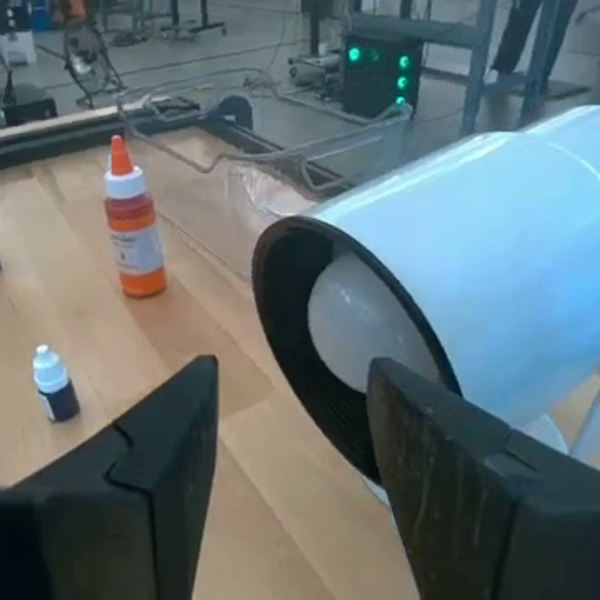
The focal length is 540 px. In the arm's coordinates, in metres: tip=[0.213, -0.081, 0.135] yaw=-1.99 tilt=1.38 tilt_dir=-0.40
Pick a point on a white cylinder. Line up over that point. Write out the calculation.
White cylinder: pixel (539, 227)
Where the gripper would land: below the picture
Offset right in the picture: about 0.080 m
Offset up in the picture: about 0.066 m
Picture right, in the arm's axes = (cos(yaw), sin(yaw)) = (cos(-1.99), sin(-1.99)) = (-0.407, -0.913)
Picture up, in the arm's axes = (-sin(yaw), cos(yaw)) = (0.913, -0.407)
Move = offset right * picture right + offset up * picture up = 0.080 * (-0.407, -0.913) + 0.066 * (0.913, -0.407) = (0.028, -0.100) m
Target = tip + move = (0.213, -0.081) + (0.028, -0.100) = (0.241, -0.181) m
Distance to move = sqrt(0.028^2 + (-0.100)^2) = 0.104 m
Already lined up (within 0.02 m)? 0.104 >= 0.02, so no
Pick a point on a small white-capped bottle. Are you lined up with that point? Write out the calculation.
Small white-capped bottle: pixel (54, 384)
Where the gripper would land: below the picture
Offset right in the picture: about -0.122 m
Offset up in the picture: about 0.142 m
Picture right, in the arm's axes = (cos(yaw), sin(yaw)) = (cos(-1.99), sin(-1.99)) = (-0.407, -0.913)
Picture up, in the arm's axes = (-sin(yaw), cos(yaw)) = (0.913, -0.407)
Move = offset right * picture right + offset up * picture up = -0.122 * (-0.407, -0.913) + 0.142 * (0.913, -0.407) = (0.179, 0.054) m
Target = tip + move = (0.213, -0.081) + (0.179, 0.054) = (0.392, -0.027) m
Distance to move = sqrt(0.179^2 + 0.054^2) = 0.187 m
Lined up (within 0.02 m)? 0.187 >= 0.02, so no
